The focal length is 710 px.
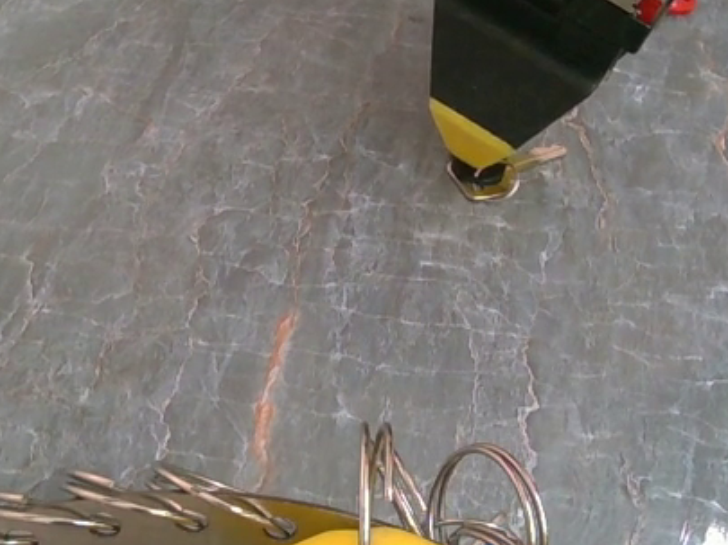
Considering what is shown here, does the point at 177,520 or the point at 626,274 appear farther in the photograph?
the point at 626,274

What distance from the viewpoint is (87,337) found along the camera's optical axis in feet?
0.76

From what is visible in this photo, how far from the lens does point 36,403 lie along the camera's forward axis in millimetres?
218

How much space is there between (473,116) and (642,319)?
0.309ft

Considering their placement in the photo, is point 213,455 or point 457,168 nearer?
point 213,455

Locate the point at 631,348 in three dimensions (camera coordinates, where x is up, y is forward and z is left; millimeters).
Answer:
(-26, 246, -93)

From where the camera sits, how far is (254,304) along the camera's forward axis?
0.803ft

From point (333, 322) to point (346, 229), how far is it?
0.136 ft

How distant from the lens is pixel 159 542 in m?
0.19

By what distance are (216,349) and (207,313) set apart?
0.01 metres

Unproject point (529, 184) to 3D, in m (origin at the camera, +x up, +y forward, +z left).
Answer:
(0.035, 0.288, -0.067)

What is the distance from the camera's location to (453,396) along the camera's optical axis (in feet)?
0.76

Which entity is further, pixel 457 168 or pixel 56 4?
pixel 56 4

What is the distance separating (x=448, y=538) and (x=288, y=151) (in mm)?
163

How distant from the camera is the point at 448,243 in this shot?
0.27 m

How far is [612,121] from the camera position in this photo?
31.4 centimetres

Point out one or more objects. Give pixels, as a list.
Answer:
- keyring [482,184]

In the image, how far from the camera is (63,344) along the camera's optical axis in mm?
230
